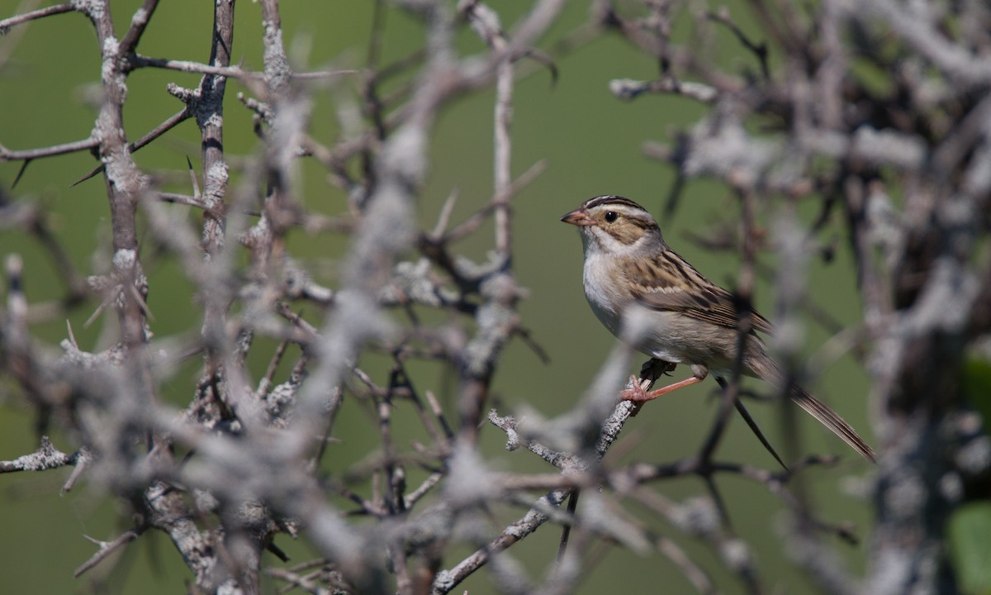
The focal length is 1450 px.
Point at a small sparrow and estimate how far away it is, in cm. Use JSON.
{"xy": [674, 307], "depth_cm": 48.1}
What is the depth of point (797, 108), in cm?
24.2
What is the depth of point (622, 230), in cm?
48.1
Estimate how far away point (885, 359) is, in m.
0.24
